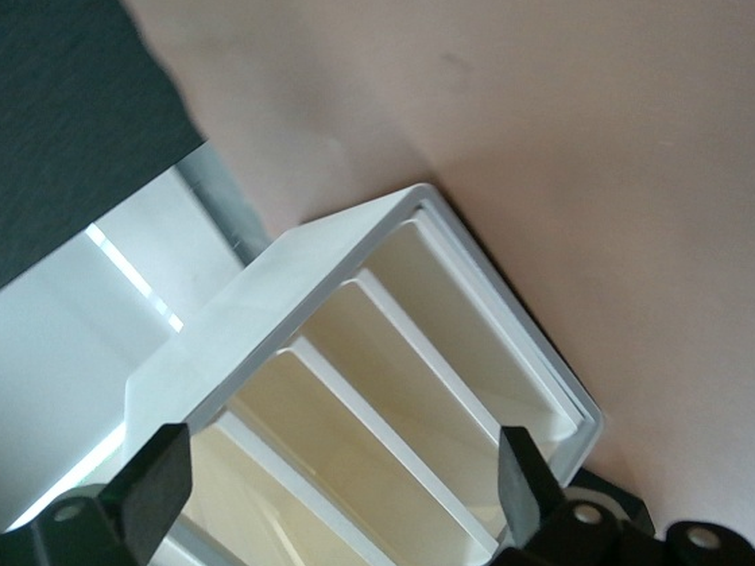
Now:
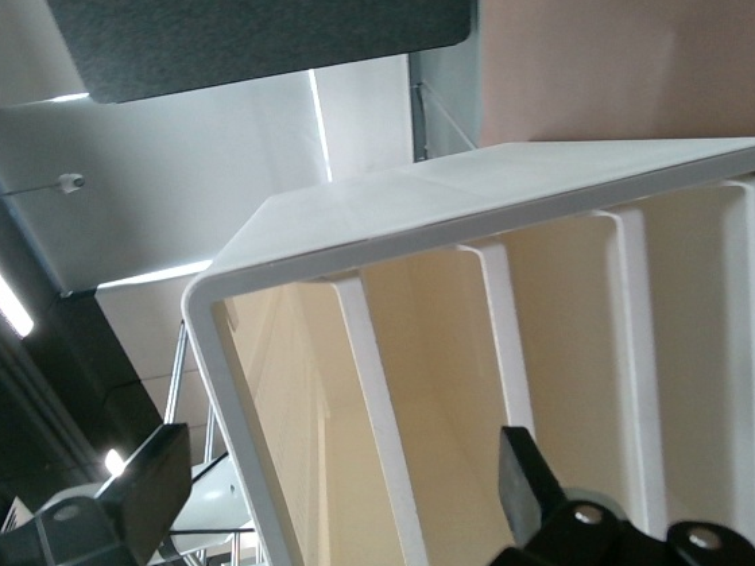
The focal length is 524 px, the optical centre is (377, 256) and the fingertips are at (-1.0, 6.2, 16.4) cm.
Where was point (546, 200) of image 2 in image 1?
[311, 295]
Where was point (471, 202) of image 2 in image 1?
[269, 321]
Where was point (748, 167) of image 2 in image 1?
[407, 211]
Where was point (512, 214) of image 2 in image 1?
[297, 315]
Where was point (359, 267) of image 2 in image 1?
[224, 403]
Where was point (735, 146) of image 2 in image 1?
[394, 202]
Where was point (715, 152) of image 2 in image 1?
[386, 213]
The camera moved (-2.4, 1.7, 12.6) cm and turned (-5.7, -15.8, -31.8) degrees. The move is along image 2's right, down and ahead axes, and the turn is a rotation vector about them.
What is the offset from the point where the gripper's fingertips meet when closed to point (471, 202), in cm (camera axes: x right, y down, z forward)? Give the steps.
In image 1: (269, 321)
Lens distortion: small
With the camera's turn undone = (269, 321) rotated by (5.7, 15.8, 31.8) degrees = (405, 244)
Shift in x = 405 − 471 = -66 px
Pixels from centre = 405 − 377 = 28 px
Depth = (focal length × move right − pixels from centre × move ahead) / shift = (524 × (-2.4) − 28 × 12.6) / (-66) = (-1257.6 − 352.8) / (-66) = -1610.4 / (-66) = 24.4 cm
Right of the camera = (x − centre x) × depth / focal length = (471 − 377) × 24.4 / 524 = 4.4 cm
Down from the camera = (y − centre y) × depth / focal length = (202 − 256) × 24.4 / 524 = -2.5 cm
Offset = (right, down, depth) − fingertips = (4.4, -2.5, 24.4) − (-1.0, 6.2, 16.4) = (5.4, -8.7, 8.0) cm
Is that point where the fingertips would close? no
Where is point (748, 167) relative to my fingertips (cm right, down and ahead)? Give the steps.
In image 1: (407, 211)
Lens distortion: small
With the camera's turn undone = (407, 211) rotated by (5.7, 15.8, 31.8) degrees = (588, 222)
Shift in x = 588 − 748 = -160 px
Pixels from centre = 588 − 377 = 211 px
Depth = (focal length × move right − pixels from centre × move ahead) / shift = (524 × (-2.4) − 211 × 12.6) / (-160) = (-1257.6 − 2658.6) / (-160) = -3916.2 / (-160) = 24.5 cm
Right of the camera ≈ 17.6 cm
Down from the camera ≈ -4.2 cm
Offset = (right, down, depth) − fingertips = (17.6, -4.2, 24.5) − (-1.0, 6.2, 16.4) = (18.6, -10.4, 8.1) cm
Is that point where the fingertips would close? no
